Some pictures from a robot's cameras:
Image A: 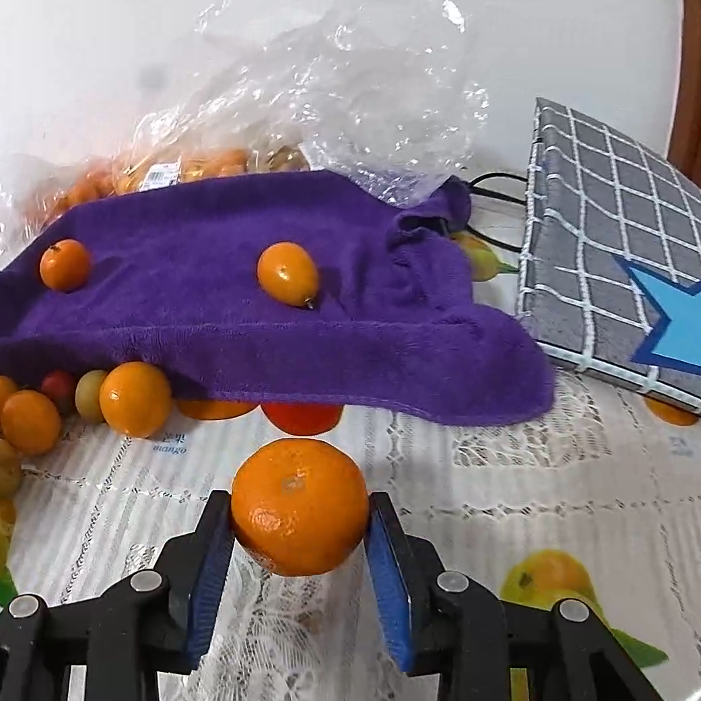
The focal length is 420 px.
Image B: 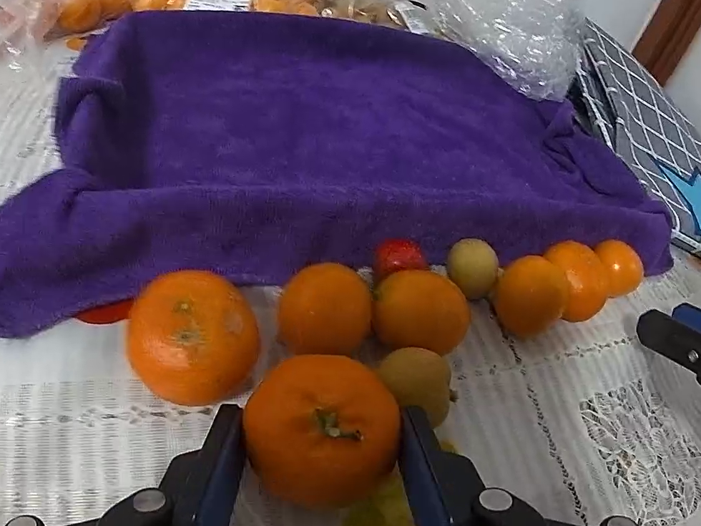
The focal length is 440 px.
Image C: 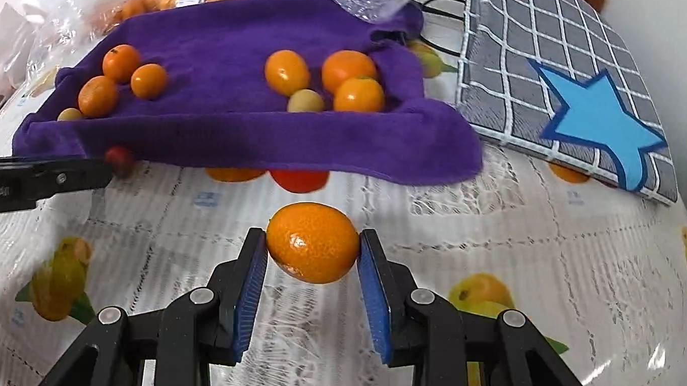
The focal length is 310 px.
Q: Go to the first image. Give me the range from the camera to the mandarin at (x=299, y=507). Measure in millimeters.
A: About 98 mm.
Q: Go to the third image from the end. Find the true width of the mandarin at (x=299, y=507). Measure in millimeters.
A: 35 mm or so.
